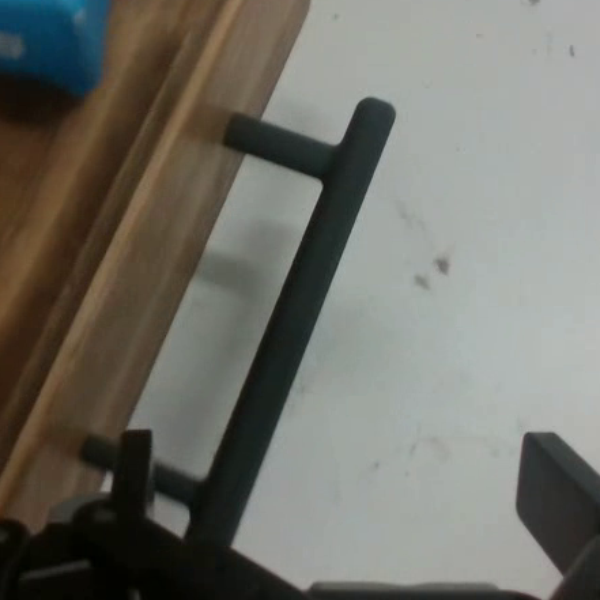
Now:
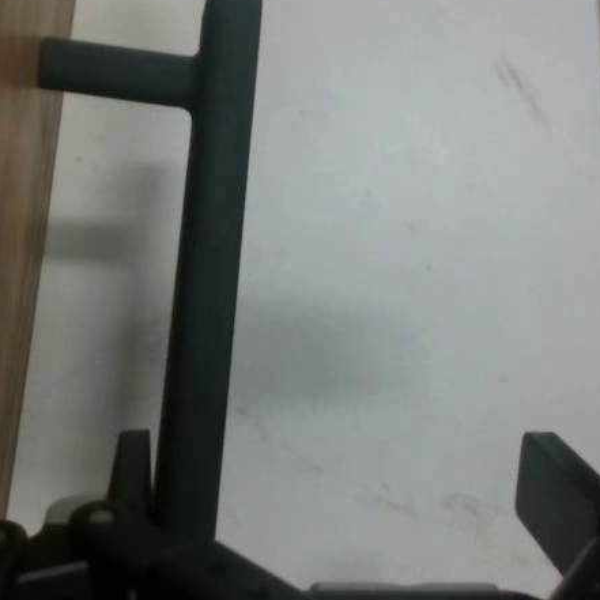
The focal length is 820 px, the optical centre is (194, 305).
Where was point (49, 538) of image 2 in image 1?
on the gripper
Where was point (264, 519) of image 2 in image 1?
out of view
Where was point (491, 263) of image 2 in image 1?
out of view
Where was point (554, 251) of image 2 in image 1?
out of view
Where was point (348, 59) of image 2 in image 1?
out of view
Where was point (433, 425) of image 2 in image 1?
out of view
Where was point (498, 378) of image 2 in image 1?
out of view
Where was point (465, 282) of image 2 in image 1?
out of view
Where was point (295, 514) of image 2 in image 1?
out of view
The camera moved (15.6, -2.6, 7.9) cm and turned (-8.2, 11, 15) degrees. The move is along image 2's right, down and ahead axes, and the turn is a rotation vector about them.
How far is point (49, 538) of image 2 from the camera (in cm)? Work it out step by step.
Same point in image 1: it moves with the camera, so can't triangulate
Estimated depth ≈ 13.1 cm
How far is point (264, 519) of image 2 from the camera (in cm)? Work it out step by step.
Same point in image 1: out of view, so can't triangulate
Estimated depth ≈ 26.7 cm
